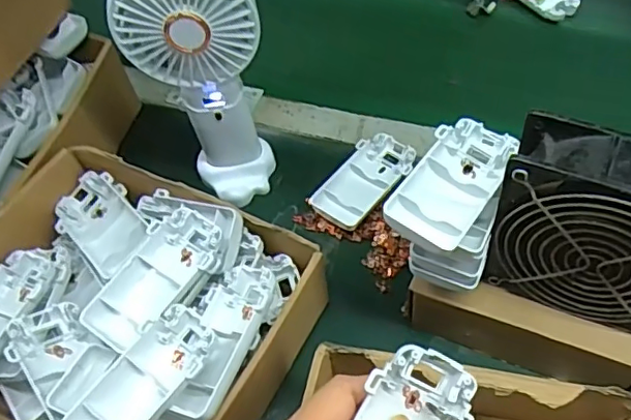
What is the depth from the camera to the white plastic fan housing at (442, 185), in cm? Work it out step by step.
Opposite edges: (490, 130), (411, 242)
Physical size parallel to the image plane ~ 8.0 cm
Size in the image = sqrt((490 - 411)**2 + (242 - 130)**2) = 137 px
Focal length ~ 580 px
Distance from the camera = focal length * physical size / size in the image = 580 * 8.0 / 137 = 33.9 cm
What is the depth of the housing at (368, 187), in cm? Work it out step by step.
Opposite edges: (398, 141), (328, 221)
Physical size parallel to the image plane ~ 8.8 cm
Size in the image = sqrt((398 - 328)**2 + (221 - 141)**2) = 106 px
Distance from the camera = focal length * physical size / size in the image = 580 * 8.8 / 106 = 48.2 cm
